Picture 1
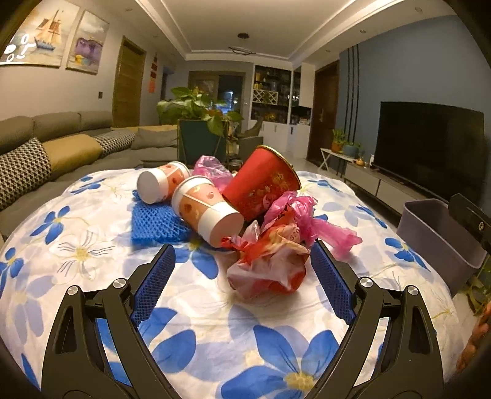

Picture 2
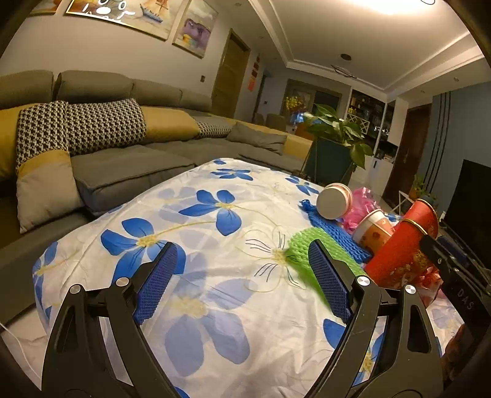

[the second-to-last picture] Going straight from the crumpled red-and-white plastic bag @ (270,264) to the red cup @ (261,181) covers 0.1 metres.
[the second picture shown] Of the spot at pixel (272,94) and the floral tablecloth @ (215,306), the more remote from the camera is the spot at pixel (272,94).
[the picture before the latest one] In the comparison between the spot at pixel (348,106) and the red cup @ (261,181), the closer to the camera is the red cup @ (261,181).
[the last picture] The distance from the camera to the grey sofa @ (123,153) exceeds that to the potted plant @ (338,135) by 0.3 metres.
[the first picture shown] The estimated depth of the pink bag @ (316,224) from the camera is 0.2 metres.
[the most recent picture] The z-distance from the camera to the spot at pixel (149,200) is 0.2 metres.
